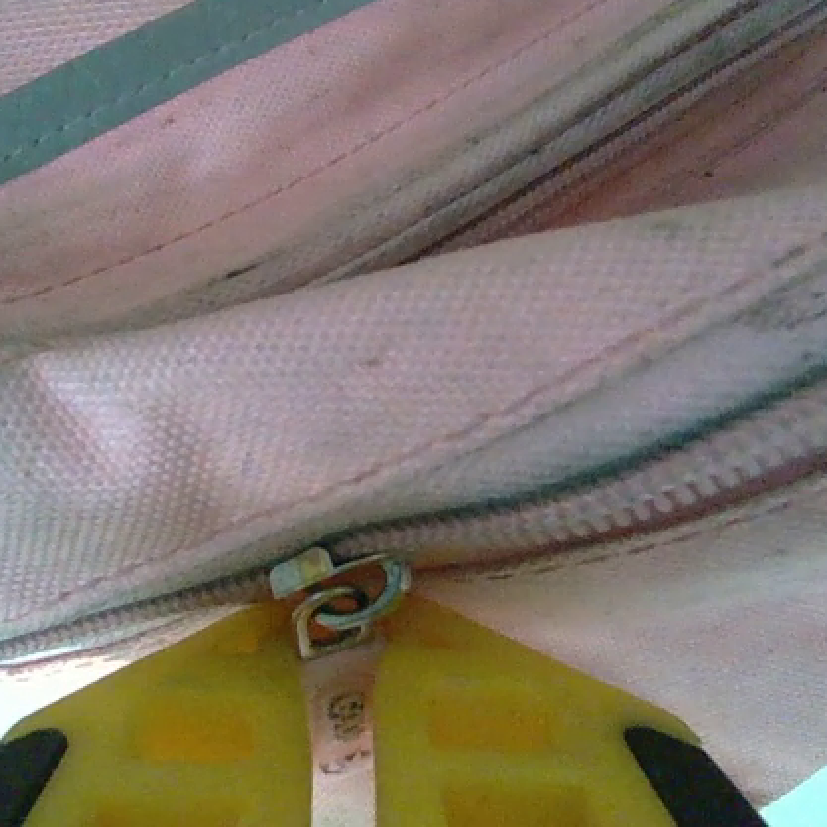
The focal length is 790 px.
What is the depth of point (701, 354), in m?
0.073
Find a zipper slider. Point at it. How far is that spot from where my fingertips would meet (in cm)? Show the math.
Where the fingertips would meet: pixel (338, 648), depth ≈ 9.3 cm
Zipper slider: pixel (342, 599), depth ≈ 8.7 cm
Ahead = object depth - fingertip depth = 8.7 - 9.3 = -0.6 cm
Right of the fingertips ≈ 0.0 cm
Down from the fingertips ≈ -0.8 cm
Total distance = √(ahead² + right² + down²) = √((-0.6)² + 0.0² + (-0.8)²) = 1.0 cm
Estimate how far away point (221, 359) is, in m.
0.073
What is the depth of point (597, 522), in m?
0.084
